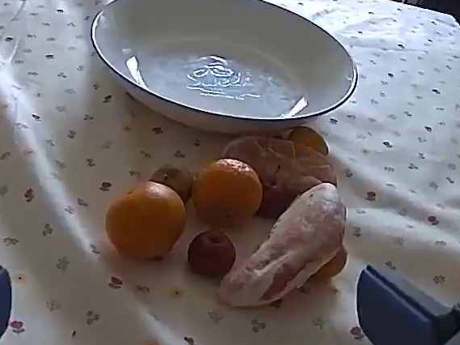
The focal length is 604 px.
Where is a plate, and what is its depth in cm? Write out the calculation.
Pixel: (112, 41)
Edge pixels: (90, 25), (348, 98)
Span in pixels = √((348 - 90)² + (98 - 25)²) = 268 px
Real span ≈ 20.1 cm
Distance = focal length · real span / span in pixels = 604 · 20.1 / 268 = 45.3 cm
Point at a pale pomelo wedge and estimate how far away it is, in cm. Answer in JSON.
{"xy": [288, 246], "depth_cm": 29.9}
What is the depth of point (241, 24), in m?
0.530
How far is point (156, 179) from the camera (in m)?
0.350
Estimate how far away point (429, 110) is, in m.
0.505
